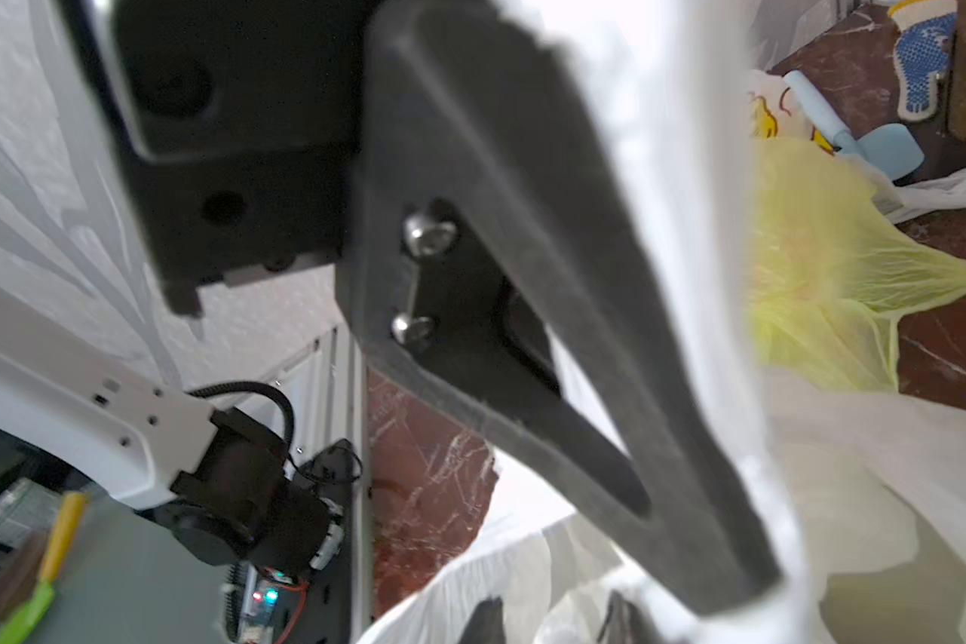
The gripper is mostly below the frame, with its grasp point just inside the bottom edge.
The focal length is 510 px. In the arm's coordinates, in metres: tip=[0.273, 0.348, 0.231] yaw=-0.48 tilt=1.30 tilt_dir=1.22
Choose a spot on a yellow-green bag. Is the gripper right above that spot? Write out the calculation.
Yellow-green bag: at (847, 269)
Going straight down, the gripper lands: below the picture
Error right in the picture ≈ 0.124 m
Error up in the picture ≈ 0.214 m
Picture right, in the arm's axes = (cos(yaw), sin(yaw)) = (cos(-0.48), sin(-0.48)) = (0.887, -0.462)
Picture up, in the arm's axes = (-sin(yaw), cos(yaw)) = (0.462, 0.887)
Move = error right × picture right + error up × picture up = 0.124 × (0.887, -0.462) + 0.214 × (0.462, 0.887) = (0.209, 0.133) m
Target = tip + move = (0.273, 0.348) + (0.209, 0.133) = (0.482, 0.481) m
Distance to move = √(0.209² + 0.133²) = 0.248 m
Lined up (within 0.02 m)? 0.248 ≥ 0.02, so no
